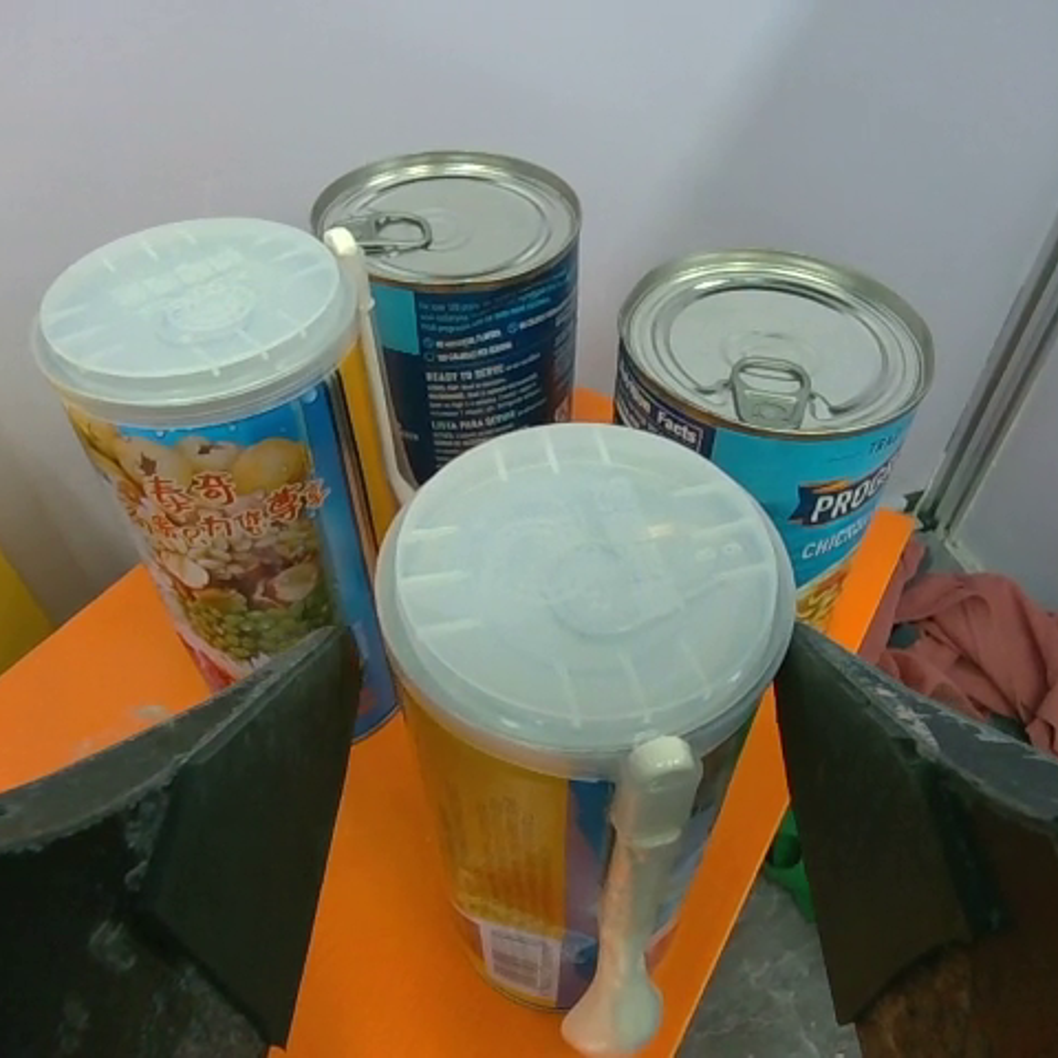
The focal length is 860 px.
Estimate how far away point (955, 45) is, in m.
0.488
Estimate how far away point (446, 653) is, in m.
0.115
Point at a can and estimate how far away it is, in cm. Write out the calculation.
Position in the image: (770, 362)
Endpoints: (621, 357), (888, 472)
Span in the image = √((888 - 621)² + (472 - 357)²) = 291 px
True span ≈ 7.7 cm
Depth = focal length × true span / span in the image = 860 × 7.7 / 291 = 22.8 cm
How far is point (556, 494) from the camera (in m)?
0.135
